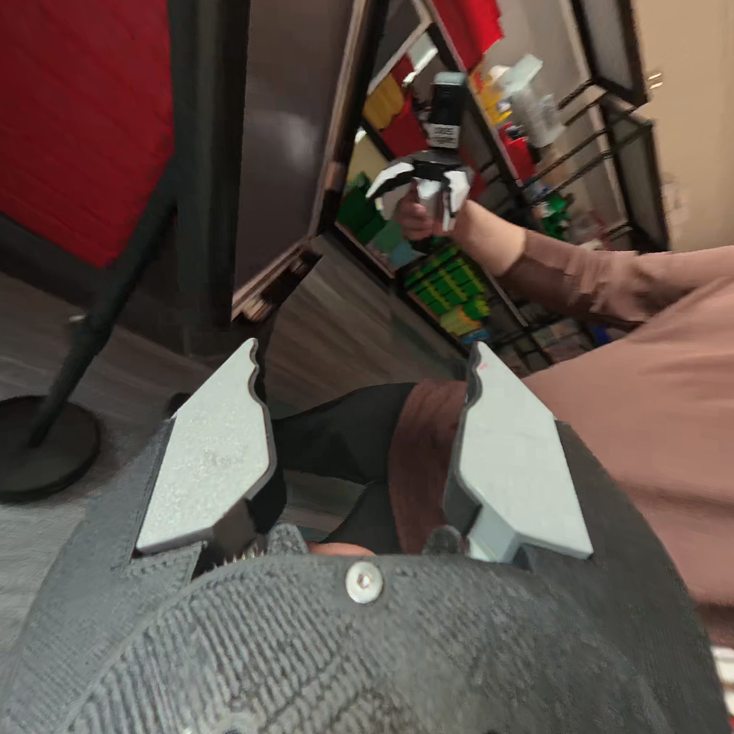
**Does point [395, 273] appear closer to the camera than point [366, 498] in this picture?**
Nope

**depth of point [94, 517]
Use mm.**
63 millimeters

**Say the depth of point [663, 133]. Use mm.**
2324 millimeters

